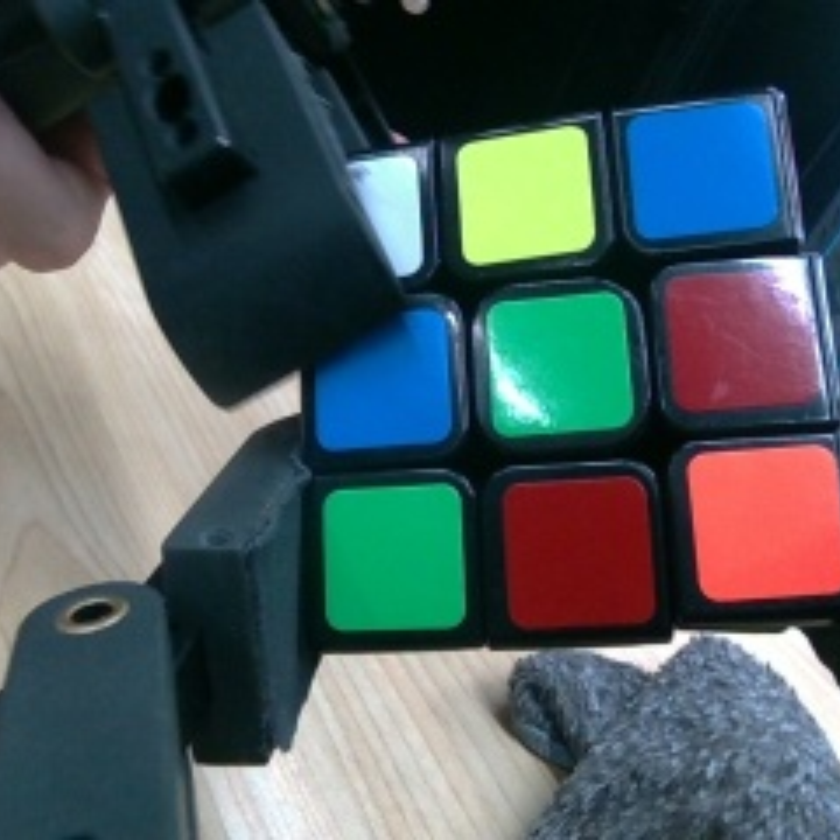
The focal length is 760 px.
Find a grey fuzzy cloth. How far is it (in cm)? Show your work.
Position in the image: (691, 743)
Opposite edges: (527, 743), (824, 735)
Apparent size = √((824 - 527)² + (743 - 735)²) = 297 px
Real size ≈ 7.6 cm
Distance = focal length · real size / apparent size = 760 · 7.6 / 297 = 19.4 cm
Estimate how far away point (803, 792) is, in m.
0.151
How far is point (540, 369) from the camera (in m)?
0.079
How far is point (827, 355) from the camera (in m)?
0.076
